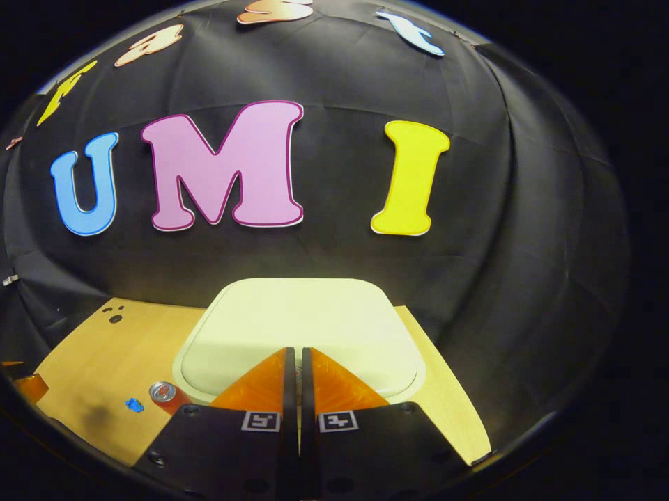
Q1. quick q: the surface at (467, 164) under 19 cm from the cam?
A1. No.

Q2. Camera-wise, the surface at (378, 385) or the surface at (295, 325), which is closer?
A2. The surface at (378, 385).

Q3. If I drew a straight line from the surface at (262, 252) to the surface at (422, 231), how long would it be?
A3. 39.4 cm.

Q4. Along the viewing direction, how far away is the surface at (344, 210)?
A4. 47.4 cm.

